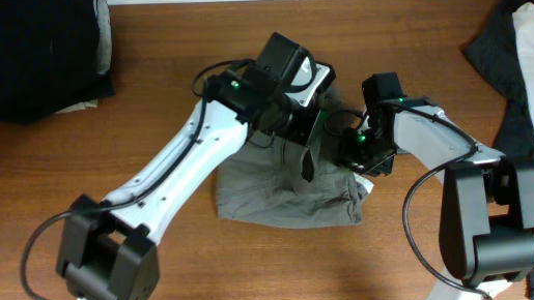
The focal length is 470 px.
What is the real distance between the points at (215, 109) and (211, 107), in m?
0.005
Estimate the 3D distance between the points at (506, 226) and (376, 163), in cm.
35.4
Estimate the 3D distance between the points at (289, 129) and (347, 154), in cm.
19.5
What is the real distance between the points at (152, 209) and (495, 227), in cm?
35.6
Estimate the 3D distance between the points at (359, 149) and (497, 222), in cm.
34.8
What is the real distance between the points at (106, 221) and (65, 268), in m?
0.07
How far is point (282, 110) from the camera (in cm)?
65.7
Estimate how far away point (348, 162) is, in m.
0.85
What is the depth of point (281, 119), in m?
0.66
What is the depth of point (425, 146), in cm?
60.5
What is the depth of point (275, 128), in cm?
67.8
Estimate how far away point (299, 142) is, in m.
0.69
